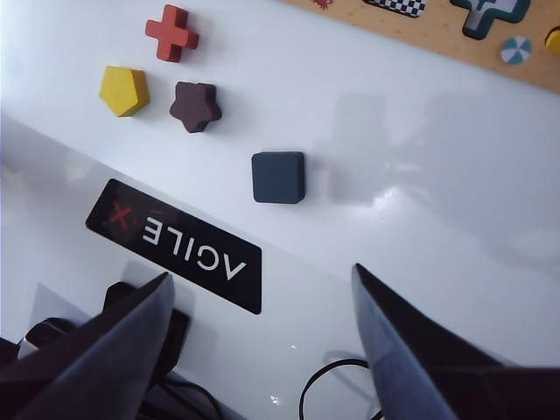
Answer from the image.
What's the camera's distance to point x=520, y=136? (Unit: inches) I'd estimate 8.5 in.
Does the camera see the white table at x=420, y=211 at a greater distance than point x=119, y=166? No.
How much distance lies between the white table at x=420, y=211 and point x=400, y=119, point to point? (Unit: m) Estimated: 0.058 m.
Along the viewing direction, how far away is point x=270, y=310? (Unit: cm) 33.9 cm.
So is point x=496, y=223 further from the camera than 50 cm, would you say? No.
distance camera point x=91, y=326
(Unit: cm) I'd estimate 8.7 cm.
